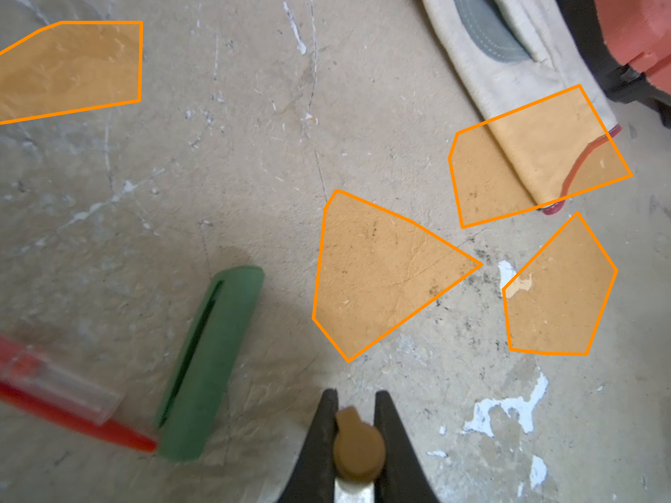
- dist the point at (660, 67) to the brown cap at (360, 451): 35 cm
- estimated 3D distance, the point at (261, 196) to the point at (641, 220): 33 cm
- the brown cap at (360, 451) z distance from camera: 7 cm
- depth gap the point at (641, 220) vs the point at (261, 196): 12 cm
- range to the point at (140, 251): 10 cm
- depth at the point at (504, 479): 14 cm
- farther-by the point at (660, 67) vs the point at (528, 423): 6 cm
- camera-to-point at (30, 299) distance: 9 cm
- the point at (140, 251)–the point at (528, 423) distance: 20 cm
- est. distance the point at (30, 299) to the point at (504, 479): 20 cm
